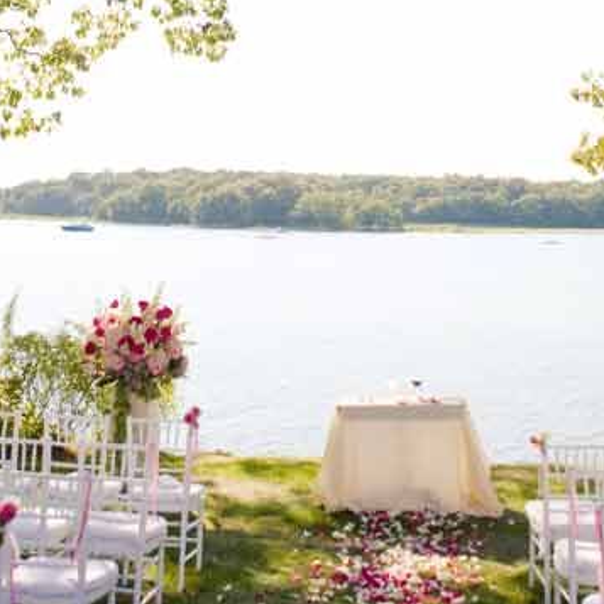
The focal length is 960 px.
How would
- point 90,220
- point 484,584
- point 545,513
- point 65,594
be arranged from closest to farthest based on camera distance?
point 65,594 → point 545,513 → point 484,584 → point 90,220

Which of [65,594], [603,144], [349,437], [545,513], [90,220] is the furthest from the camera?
[90,220]

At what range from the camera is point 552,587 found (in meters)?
5.74

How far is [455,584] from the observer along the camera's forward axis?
235 inches

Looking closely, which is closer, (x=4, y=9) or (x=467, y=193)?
(x=4, y=9)

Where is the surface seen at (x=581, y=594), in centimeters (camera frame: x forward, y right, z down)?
(592, 171, 179)

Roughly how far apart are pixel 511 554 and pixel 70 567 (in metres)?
3.42

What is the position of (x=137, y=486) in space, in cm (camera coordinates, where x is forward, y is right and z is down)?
(596, -99, 112)

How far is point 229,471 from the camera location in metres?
9.57

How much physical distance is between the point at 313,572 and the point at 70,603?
87.8 inches

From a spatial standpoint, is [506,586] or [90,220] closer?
[506,586]

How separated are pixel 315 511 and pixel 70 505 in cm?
300

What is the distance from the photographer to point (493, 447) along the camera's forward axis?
519 inches

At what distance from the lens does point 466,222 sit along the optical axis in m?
38.9

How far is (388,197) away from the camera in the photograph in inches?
1706

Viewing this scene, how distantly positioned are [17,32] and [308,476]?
6.90 meters

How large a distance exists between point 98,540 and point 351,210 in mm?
39041

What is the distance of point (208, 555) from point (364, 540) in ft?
3.71

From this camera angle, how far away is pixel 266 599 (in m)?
5.65

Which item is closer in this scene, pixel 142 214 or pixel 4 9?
pixel 4 9

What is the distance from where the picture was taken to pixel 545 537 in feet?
17.2

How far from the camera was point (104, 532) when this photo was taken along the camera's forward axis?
5152 millimetres

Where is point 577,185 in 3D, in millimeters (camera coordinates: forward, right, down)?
(38867, 11350, -4805)
